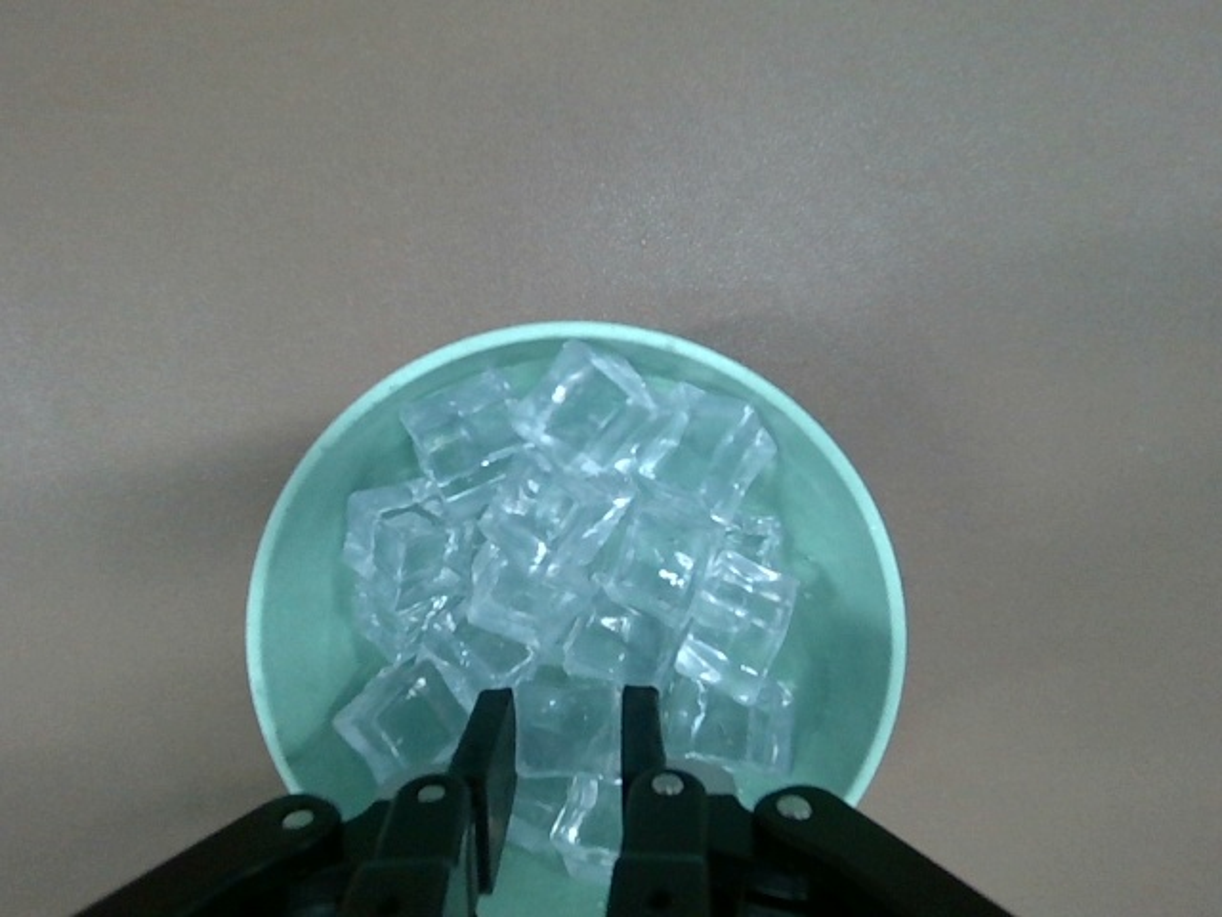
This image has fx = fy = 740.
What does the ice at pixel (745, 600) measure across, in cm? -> 2.4cm
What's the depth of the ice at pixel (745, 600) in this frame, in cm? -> 17.7cm
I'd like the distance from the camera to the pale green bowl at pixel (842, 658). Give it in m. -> 0.166m
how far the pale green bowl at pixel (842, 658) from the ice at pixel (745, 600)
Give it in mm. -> 25mm
